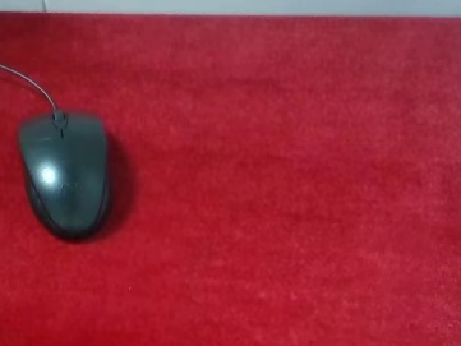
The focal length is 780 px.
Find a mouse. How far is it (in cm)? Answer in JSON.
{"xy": [64, 144], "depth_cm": 48.5}
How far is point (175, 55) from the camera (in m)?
0.62
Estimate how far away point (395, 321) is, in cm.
45.0
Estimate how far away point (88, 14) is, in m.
0.65
